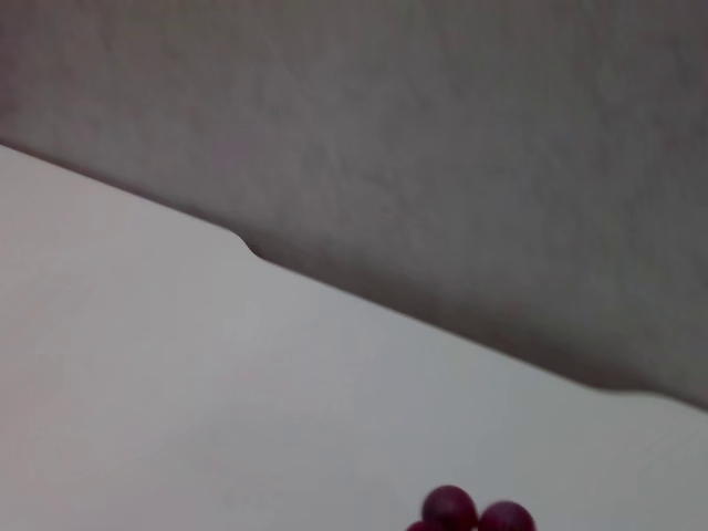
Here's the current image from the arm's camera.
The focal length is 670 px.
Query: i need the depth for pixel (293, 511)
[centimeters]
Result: 40.0
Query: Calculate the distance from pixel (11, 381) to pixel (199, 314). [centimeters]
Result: 14.2
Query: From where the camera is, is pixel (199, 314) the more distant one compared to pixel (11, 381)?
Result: Yes
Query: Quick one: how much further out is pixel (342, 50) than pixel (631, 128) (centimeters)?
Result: 8.1
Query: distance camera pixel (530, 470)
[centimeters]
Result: 44.3
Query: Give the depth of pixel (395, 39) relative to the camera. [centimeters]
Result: 49.9
